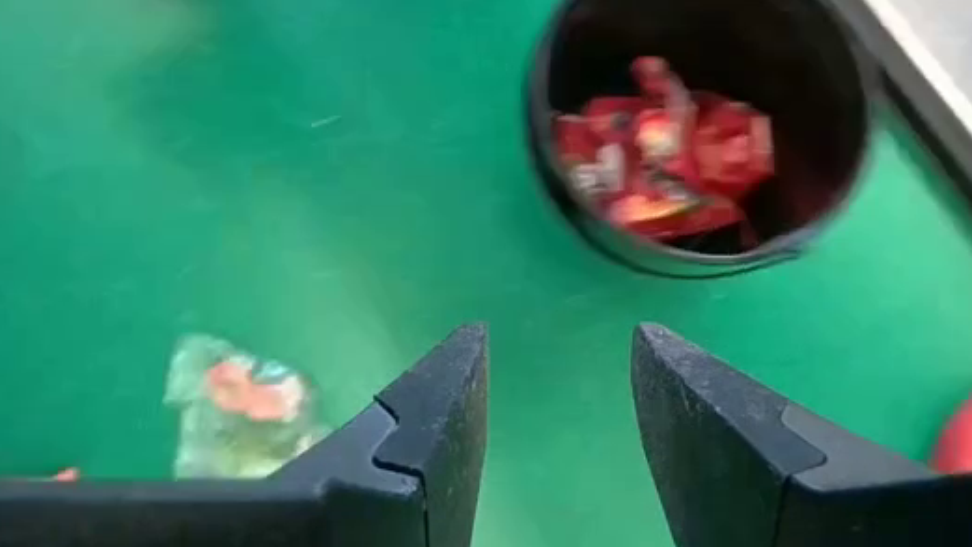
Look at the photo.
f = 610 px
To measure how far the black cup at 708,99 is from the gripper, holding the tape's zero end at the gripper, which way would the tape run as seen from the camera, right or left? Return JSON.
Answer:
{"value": "right"}
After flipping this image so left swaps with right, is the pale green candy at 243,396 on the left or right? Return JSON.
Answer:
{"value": "right"}
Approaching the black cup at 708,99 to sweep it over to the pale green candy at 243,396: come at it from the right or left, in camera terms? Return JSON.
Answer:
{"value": "right"}
